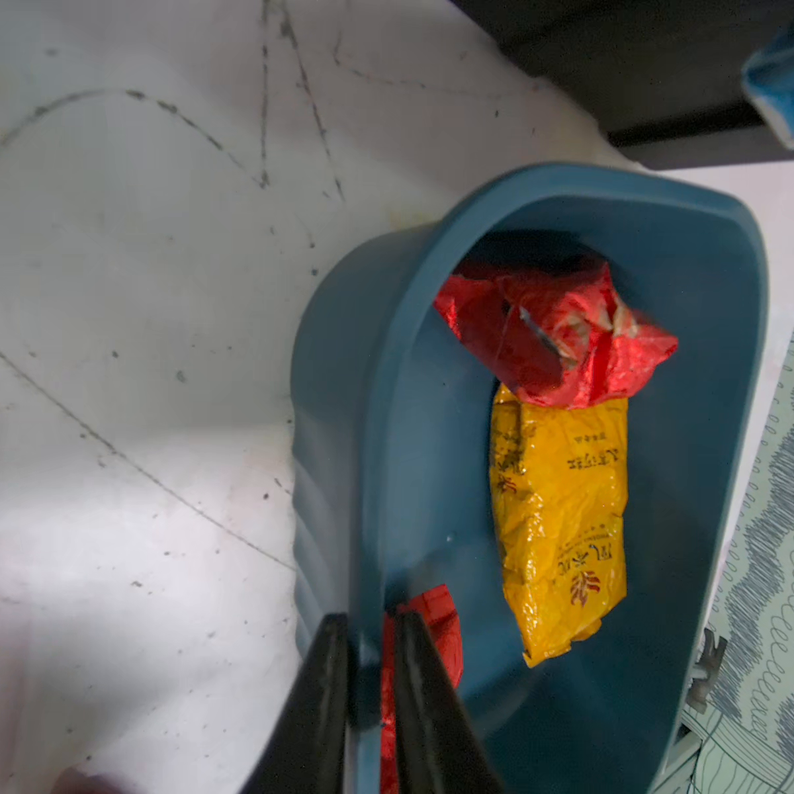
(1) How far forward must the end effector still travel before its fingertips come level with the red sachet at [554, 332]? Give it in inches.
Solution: 2.1
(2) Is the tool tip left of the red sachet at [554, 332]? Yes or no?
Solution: Yes.
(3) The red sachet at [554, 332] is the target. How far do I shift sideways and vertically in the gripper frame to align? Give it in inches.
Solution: right 2.0, then up 1.8
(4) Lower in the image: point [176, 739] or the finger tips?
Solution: Point [176, 739].
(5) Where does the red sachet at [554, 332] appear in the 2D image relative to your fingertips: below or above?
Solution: Above.
